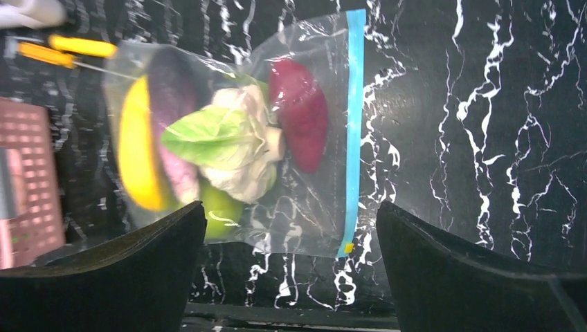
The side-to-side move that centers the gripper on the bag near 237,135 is 4.6 cm to the left.
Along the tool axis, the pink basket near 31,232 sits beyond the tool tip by 9.6 cm.
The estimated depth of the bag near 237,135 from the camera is 26.1 cm.
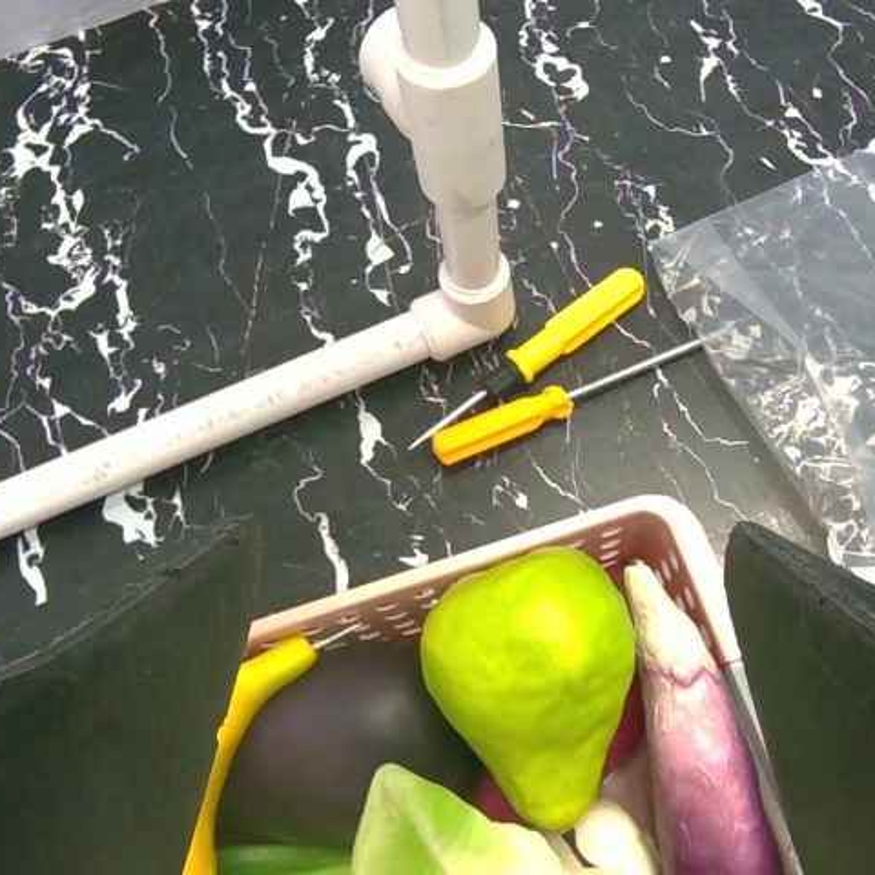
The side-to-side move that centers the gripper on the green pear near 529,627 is 1.1 cm to the right.
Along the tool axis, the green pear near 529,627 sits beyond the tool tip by 3.1 cm.
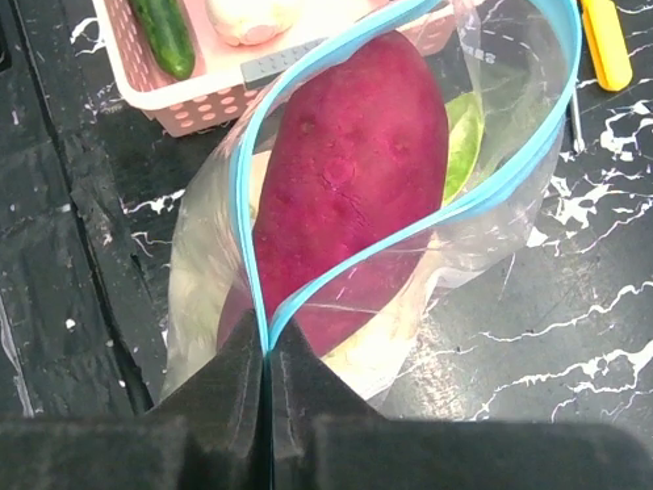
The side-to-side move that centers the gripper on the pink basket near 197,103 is 3.7 cm to the left.
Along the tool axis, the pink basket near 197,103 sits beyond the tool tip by 17.8 cm.
